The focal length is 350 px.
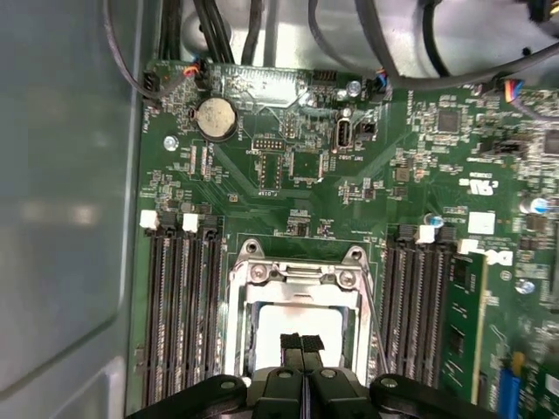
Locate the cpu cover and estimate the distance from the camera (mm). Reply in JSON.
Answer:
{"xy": [297, 276], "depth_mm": 178}

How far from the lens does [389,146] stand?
0.183m

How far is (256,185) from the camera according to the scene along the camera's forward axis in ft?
0.602

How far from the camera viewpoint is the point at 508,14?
0.642 ft

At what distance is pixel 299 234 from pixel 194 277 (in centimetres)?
6.0

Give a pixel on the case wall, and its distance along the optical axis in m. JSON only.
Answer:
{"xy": [61, 175], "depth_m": 0.124}

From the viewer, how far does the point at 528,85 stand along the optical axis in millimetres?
195

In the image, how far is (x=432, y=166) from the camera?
0.603 ft

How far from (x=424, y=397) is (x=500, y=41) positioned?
199mm

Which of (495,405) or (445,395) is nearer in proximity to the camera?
(445,395)

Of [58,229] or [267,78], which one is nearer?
[58,229]

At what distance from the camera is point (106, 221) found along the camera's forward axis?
0.159 m

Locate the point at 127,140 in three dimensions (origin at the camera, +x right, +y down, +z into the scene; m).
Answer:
(-0.077, -0.037, 0.175)

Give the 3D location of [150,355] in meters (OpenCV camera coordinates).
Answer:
(-0.069, 0.076, 0.184)

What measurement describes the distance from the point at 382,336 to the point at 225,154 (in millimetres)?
128

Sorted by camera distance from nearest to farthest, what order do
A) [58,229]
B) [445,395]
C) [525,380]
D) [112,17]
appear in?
[445,395]
[58,229]
[112,17]
[525,380]

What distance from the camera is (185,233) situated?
17.3 cm

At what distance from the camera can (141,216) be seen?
166mm

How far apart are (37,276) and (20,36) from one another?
74mm
